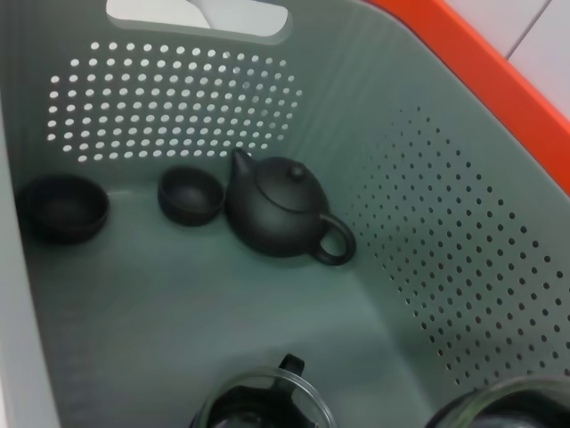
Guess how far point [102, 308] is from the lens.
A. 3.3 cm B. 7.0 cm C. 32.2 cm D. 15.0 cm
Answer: C.
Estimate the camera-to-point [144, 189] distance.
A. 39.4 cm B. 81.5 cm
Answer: A.
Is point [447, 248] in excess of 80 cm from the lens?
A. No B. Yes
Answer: A.
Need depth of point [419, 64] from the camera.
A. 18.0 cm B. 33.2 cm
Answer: B.
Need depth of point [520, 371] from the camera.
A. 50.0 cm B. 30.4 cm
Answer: B.
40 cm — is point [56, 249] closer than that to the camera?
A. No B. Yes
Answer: B.
